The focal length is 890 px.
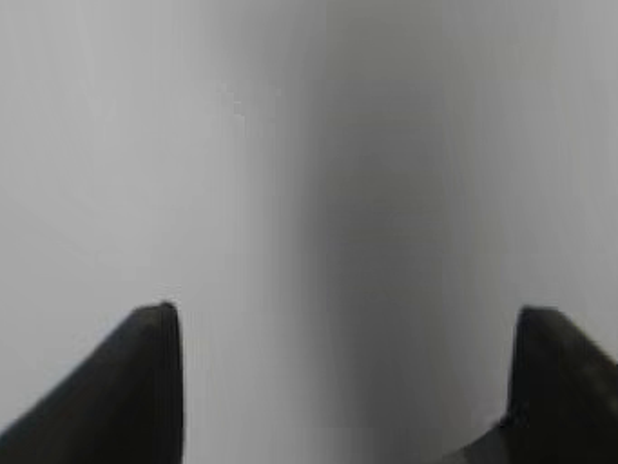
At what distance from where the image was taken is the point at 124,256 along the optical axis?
0.293 metres

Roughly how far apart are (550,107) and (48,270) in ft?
0.557

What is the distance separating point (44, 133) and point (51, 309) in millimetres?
60

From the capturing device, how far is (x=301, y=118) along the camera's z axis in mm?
278

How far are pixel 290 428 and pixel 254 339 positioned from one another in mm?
36

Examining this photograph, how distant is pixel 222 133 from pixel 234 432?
0.107 m

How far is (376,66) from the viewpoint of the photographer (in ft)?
0.896

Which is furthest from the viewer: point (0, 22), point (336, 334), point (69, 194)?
point (336, 334)

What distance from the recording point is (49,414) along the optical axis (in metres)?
0.092

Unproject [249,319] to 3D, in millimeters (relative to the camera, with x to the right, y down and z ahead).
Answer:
(-20, 29, 303)

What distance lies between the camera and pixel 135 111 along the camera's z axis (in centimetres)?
27.5

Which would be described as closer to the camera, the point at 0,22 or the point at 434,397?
the point at 0,22

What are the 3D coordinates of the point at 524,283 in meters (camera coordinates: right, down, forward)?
(0.073, 0.017, 0.303)

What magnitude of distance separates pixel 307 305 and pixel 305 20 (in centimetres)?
9.5

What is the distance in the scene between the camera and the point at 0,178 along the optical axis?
0.924 feet

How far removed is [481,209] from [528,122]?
0.106 feet

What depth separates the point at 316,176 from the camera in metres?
0.286

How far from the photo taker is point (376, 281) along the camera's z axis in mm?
300

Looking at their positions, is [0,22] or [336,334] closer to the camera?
[0,22]

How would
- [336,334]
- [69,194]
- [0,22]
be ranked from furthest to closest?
[336,334] → [69,194] → [0,22]

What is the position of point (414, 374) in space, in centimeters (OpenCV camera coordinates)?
(3.6, 4.9, 31.4)

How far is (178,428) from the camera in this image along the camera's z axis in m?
0.120
